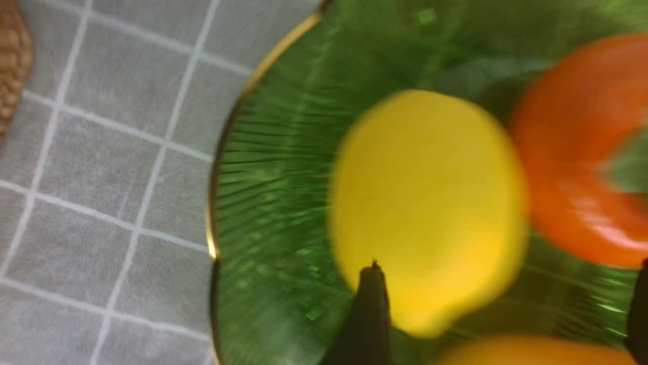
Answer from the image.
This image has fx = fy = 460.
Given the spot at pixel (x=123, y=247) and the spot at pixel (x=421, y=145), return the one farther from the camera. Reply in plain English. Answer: Looking at the spot at pixel (x=123, y=247) and the spot at pixel (x=421, y=145), the one further back is the spot at pixel (x=123, y=247).
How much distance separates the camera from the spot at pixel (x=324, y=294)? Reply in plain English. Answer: In this image, the depth of the spot at pixel (x=324, y=294) is roughly 21.1 centimetres.
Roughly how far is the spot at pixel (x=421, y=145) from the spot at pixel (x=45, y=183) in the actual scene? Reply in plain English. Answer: From the spot at pixel (x=421, y=145) to the spot at pixel (x=45, y=183) it is 16.9 centimetres.
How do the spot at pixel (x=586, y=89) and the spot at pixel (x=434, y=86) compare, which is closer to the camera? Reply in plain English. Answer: Looking at the spot at pixel (x=586, y=89) and the spot at pixel (x=434, y=86), what sits nearer the lens is the spot at pixel (x=586, y=89).
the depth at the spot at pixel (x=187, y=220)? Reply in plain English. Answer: The camera depth at the spot at pixel (x=187, y=220) is 21.4 centimetres.
